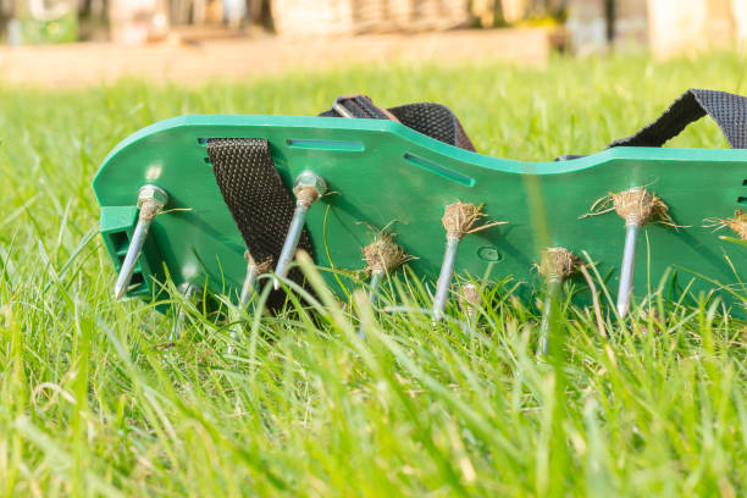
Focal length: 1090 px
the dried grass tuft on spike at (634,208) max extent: 0.033 meters
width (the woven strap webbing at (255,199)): 0.023 meters
